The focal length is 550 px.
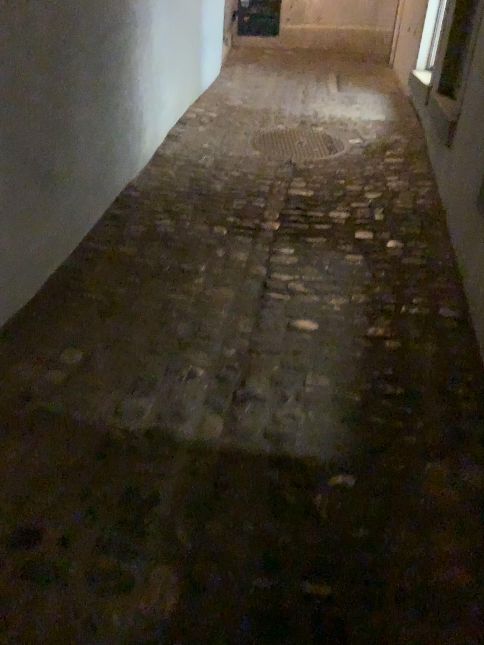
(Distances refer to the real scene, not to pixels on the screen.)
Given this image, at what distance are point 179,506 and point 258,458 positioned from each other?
26 cm

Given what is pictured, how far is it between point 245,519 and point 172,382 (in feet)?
1.83

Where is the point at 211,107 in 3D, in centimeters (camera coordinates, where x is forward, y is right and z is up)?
(485, -27, 188)

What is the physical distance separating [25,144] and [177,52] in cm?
267

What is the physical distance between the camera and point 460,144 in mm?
2676

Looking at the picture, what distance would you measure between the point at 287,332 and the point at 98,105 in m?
1.47

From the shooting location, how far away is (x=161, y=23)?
12.1 feet

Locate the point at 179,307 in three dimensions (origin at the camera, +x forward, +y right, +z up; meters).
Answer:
(2.14, -0.24, 0.06)

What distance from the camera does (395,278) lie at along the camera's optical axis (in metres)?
2.38

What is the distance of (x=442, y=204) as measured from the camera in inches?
115

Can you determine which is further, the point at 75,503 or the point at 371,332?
the point at 371,332

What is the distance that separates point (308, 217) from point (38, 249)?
1406 millimetres

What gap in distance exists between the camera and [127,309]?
6.91 feet

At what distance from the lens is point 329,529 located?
135 cm

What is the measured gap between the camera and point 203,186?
10.5 ft

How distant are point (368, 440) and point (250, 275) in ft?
3.29

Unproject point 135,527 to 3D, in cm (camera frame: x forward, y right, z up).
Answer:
(134, -26, -49)

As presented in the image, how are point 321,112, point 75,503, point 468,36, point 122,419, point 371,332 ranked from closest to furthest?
point 75,503
point 122,419
point 371,332
point 468,36
point 321,112

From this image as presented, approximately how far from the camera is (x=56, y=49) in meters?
2.13

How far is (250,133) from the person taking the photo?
424 centimetres

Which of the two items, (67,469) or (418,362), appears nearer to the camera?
(67,469)

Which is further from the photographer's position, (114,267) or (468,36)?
(468,36)

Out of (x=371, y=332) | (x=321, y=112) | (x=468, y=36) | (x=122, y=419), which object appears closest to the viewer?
(x=122, y=419)
